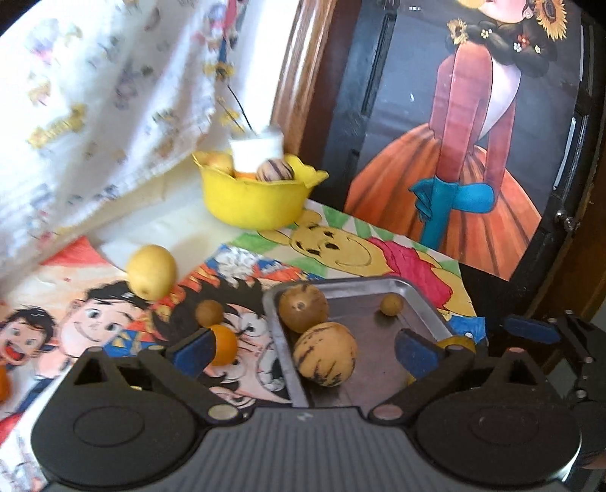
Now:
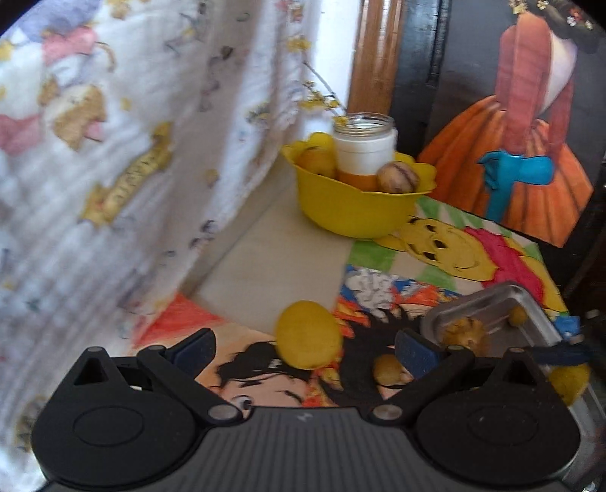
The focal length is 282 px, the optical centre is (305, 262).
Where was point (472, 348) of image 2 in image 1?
[301, 310]
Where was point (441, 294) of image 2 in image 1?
[303, 276]
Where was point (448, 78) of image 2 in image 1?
[382, 108]
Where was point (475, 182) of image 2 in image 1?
[408, 210]
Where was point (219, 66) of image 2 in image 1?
[139, 80]
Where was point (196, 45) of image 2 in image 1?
[107, 63]
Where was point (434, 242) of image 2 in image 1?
[327, 244]
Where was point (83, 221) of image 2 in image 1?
[27, 143]
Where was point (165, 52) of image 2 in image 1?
[86, 65]
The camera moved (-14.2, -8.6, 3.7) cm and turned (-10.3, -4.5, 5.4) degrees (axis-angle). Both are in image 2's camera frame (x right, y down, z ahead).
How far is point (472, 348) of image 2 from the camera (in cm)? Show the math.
Match in image 1: (301, 310)
Lens distortion: too large to triangulate
Estimated depth ≈ 22.8 cm
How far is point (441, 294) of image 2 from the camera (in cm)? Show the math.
Match in image 1: (303, 276)
Lens distortion: too large to triangulate
Estimated depth ≈ 31.5 cm
